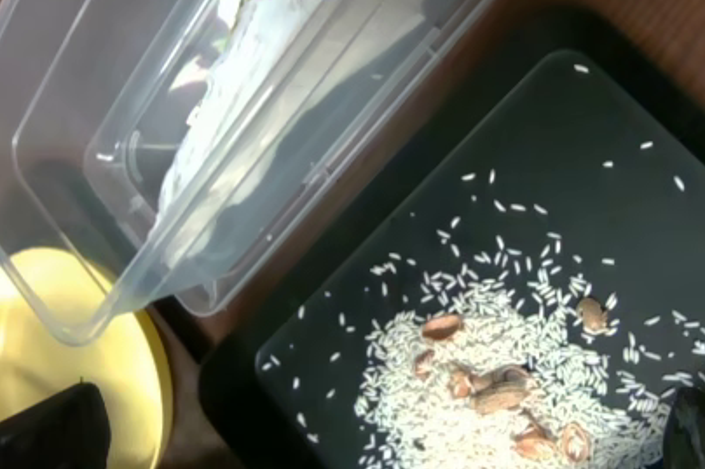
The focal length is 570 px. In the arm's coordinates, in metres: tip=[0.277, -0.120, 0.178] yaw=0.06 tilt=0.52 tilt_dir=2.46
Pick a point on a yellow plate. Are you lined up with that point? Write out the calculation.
Yellow plate: at (21, 363)
Where the gripper would land: (533, 273)
Offset right in the image ≈ -0.360 m
Offset up in the image ≈ -0.092 m
Image right, in the arm's axes = (cos(yaw), sin(yaw)) = (cos(0.06), sin(0.06)) = (0.998, 0.060)
Image up, in the arm's axes = (-sin(yaw), cos(yaw)) = (-0.060, 0.998)
Move = offset right × image right + offset up × image up = -0.360 × (0.998, 0.060) + (-0.092) × (-0.060, 0.998) = (-0.354, -0.113) m
Goal = tip + move = (0.277, -0.120) + (-0.354, -0.113) = (-0.077, -0.233) m
Distance to move = √((-0.354)² + (-0.113)²) = 0.372 m
Lined up (within 0.02 m)? 0.372 ≥ 0.02, so no
